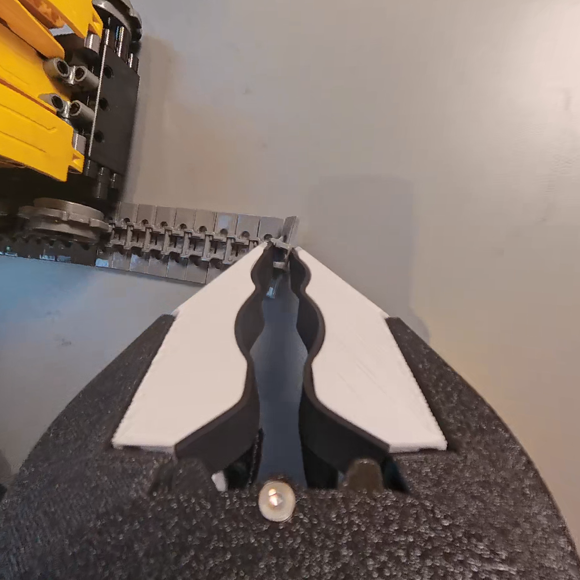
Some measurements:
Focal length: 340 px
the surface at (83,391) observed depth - 7.2 centimetres.
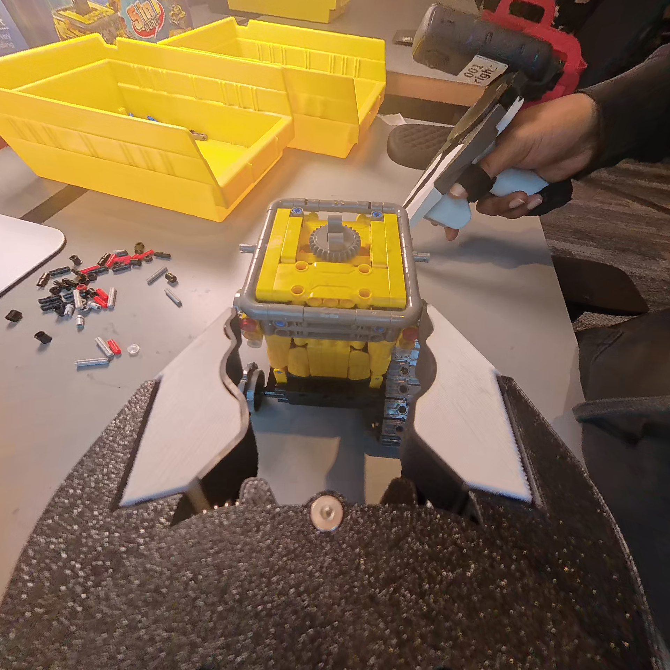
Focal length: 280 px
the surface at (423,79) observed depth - 50.6 centimetres.
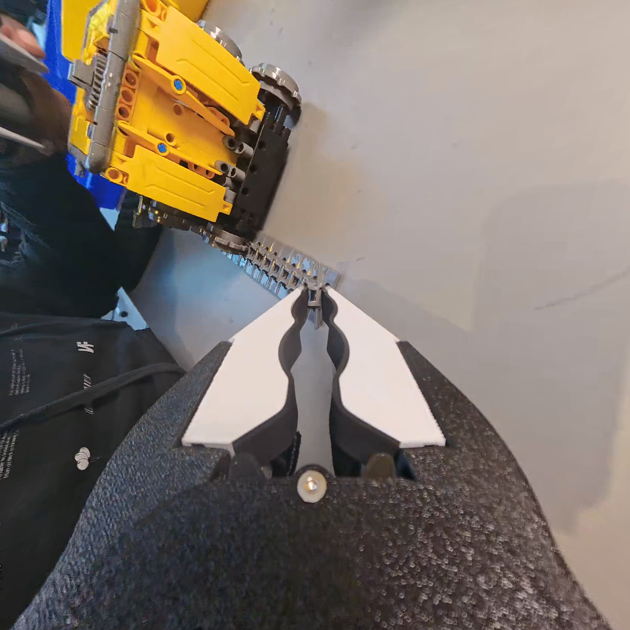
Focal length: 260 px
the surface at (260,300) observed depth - 22.5 centimetres.
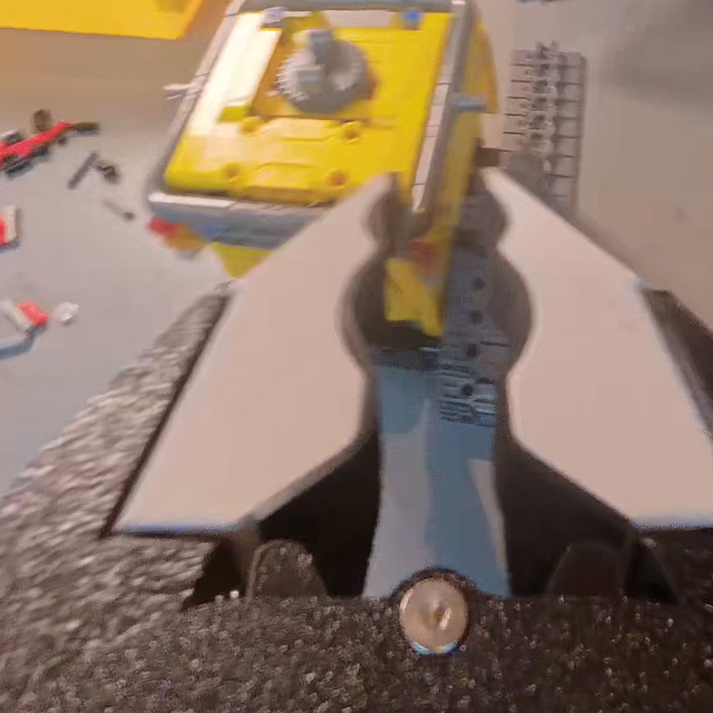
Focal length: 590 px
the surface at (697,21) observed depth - 27.6 centimetres.
